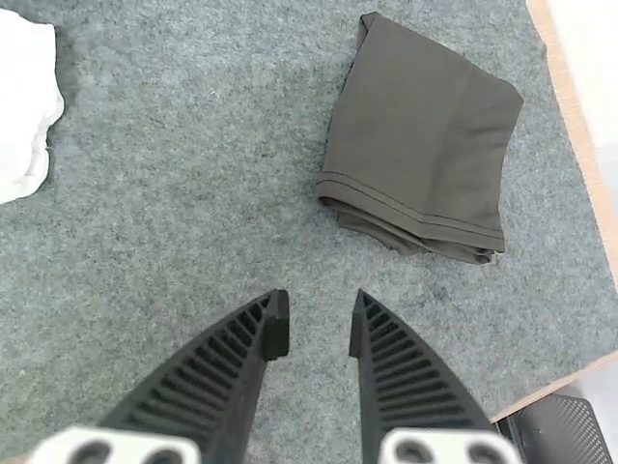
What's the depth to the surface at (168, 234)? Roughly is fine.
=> 279 millimetres
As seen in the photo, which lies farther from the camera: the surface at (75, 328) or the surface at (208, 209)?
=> the surface at (208, 209)
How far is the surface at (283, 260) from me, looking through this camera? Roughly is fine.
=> 304 millimetres
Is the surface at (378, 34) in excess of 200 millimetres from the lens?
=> yes
